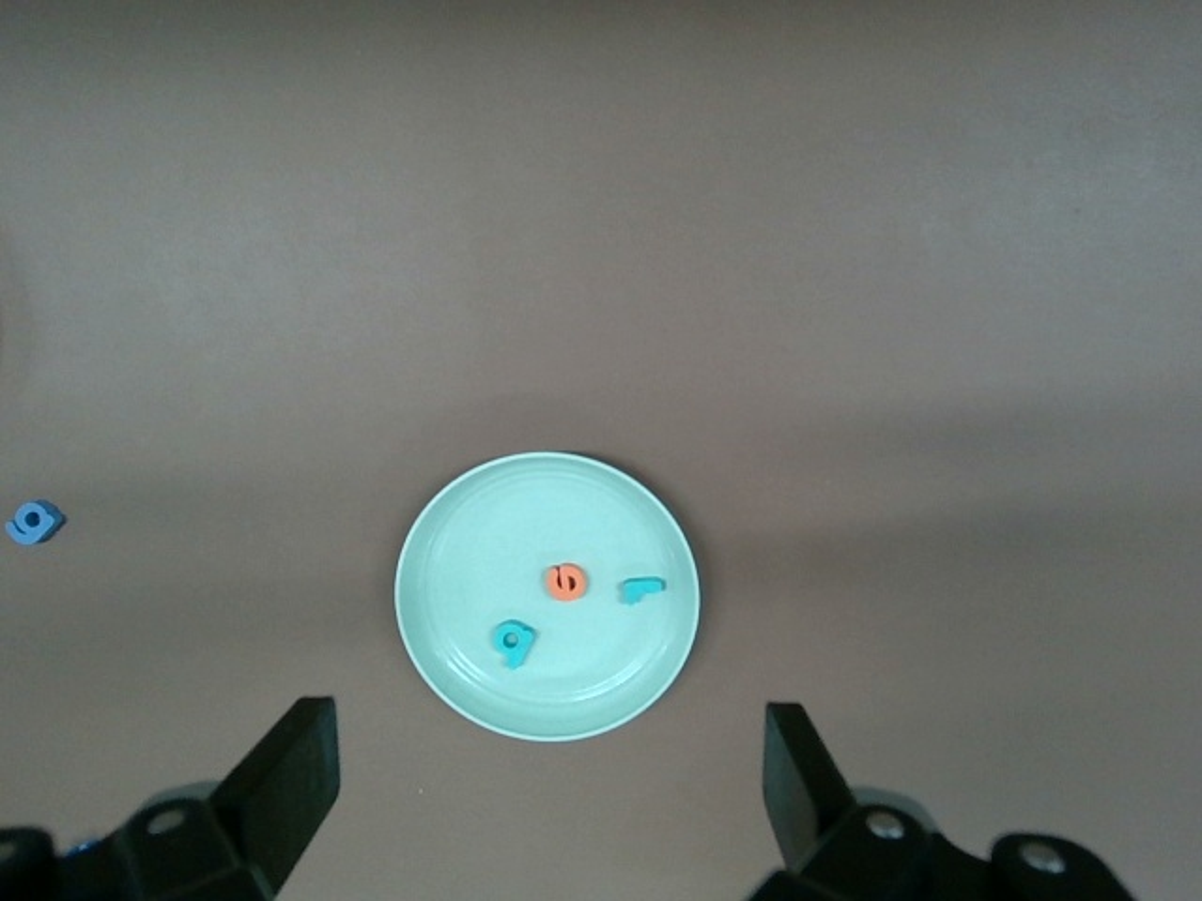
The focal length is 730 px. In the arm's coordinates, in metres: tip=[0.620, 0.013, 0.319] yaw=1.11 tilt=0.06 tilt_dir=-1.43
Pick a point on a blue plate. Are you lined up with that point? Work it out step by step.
Blue plate: pixel (539, 652)
Going straight down, the gripper lands at: (606, 477)
Gap right in the image ≈ -0.048 m
Gap up in the image ≈ -0.126 m
Image right, in the arm's axes = (cos(yaw), sin(yaw)) = (cos(1.11), sin(1.11)) = (0.445, 0.896)
Image up, in the arm's axes = (-sin(yaw), cos(yaw)) = (-0.896, 0.445)
Move = gap right × image right + gap up × image up = -0.048 × (0.445, 0.896) + (-0.126) × (-0.896, 0.445) = (0.092, -0.099) m
Goal = tip + move = (0.620, 0.013) + (0.092, -0.099) = (0.712, -0.086) m
Distance to move = √(0.092² + (-0.099)²) = 0.135 m
Lined up (within 0.02 m)? 0.135 ≥ 0.02, so no
